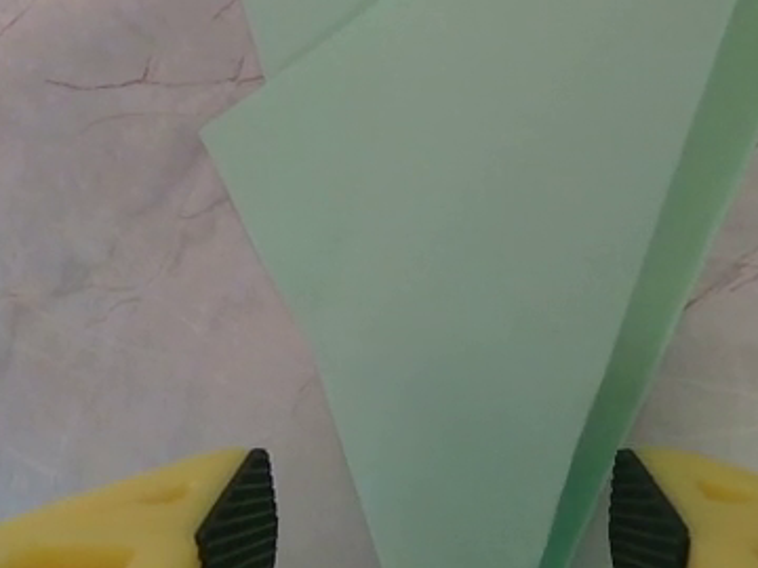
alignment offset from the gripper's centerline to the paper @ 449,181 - right: 0.1cm, then up: 2.2cm
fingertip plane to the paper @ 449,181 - 3.5cm
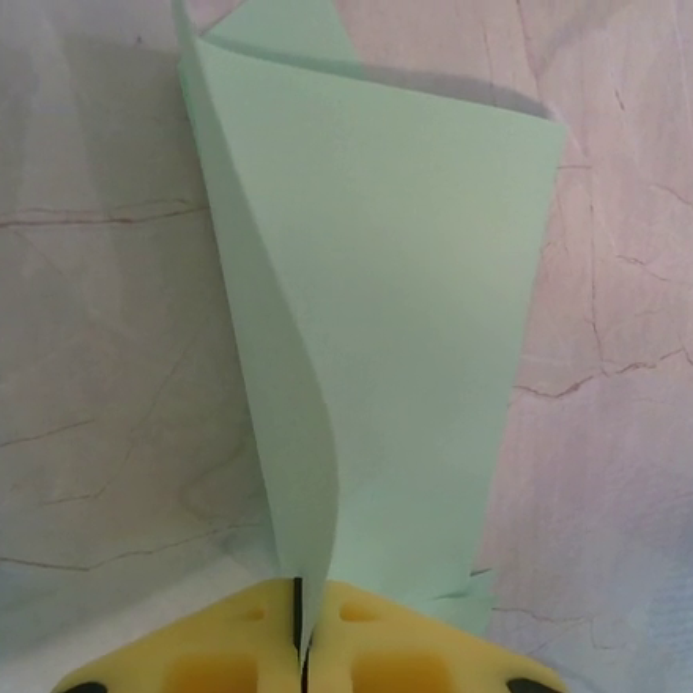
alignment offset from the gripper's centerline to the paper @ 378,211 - right: 1.2cm, then up: 5.3cm
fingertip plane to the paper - 3.3cm
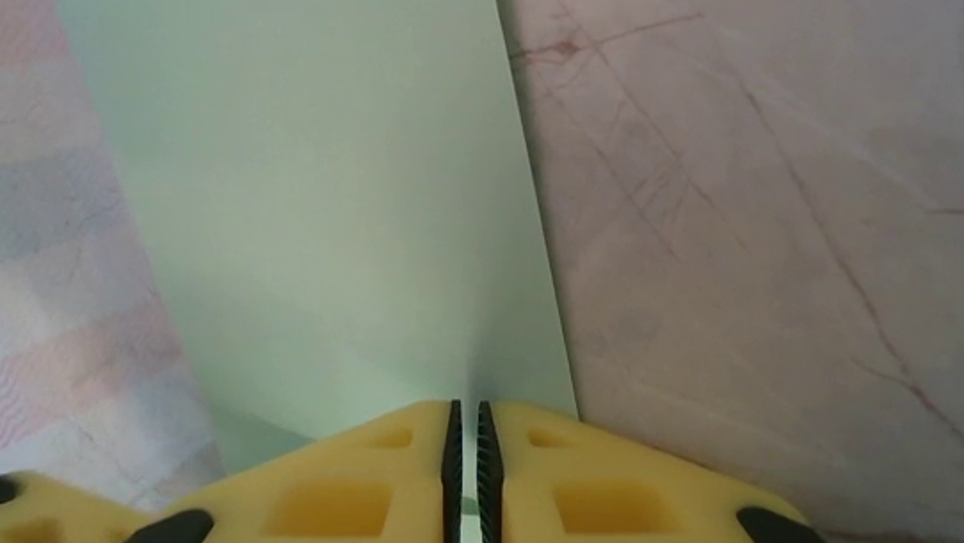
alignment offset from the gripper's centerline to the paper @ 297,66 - left: 2.5cm, then up: 4.2cm
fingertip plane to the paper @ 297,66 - 2.7cm
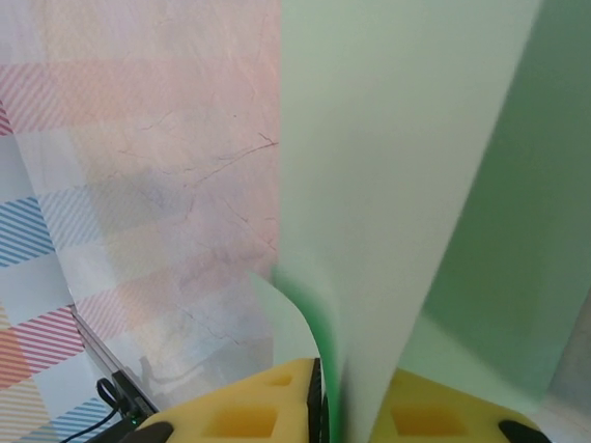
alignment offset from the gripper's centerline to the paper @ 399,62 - right: 1.4cm, then up: 6.5cm
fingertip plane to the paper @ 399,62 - 2.8cm
